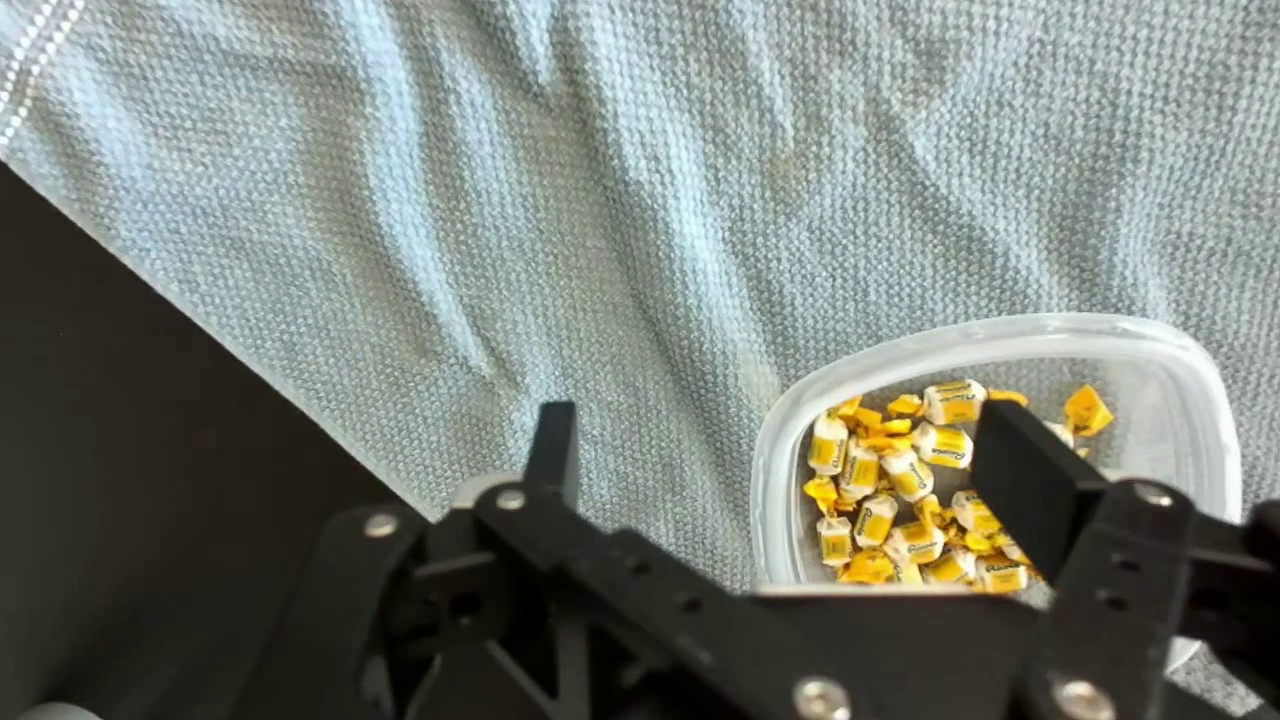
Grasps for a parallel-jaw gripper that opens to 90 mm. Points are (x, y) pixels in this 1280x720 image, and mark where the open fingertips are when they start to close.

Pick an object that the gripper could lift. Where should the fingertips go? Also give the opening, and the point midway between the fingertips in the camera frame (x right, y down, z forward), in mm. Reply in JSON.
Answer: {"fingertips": [[954, 241], [978, 387]], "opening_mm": 61, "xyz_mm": [123, -17, 280]}

